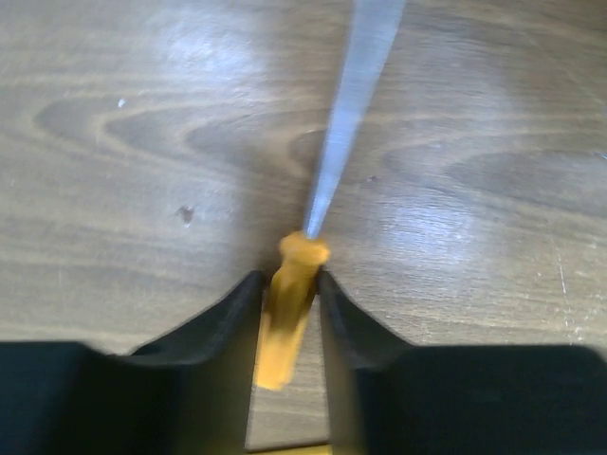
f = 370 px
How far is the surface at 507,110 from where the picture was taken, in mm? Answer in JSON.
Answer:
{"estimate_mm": 125}
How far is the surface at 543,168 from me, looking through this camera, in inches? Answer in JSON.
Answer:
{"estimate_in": 5.3}
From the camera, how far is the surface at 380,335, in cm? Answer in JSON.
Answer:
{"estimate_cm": 8.3}
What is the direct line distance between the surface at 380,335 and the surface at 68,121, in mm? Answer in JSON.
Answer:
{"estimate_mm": 123}
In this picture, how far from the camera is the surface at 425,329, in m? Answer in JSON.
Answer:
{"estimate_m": 0.164}
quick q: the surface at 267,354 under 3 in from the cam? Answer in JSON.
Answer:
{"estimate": false}
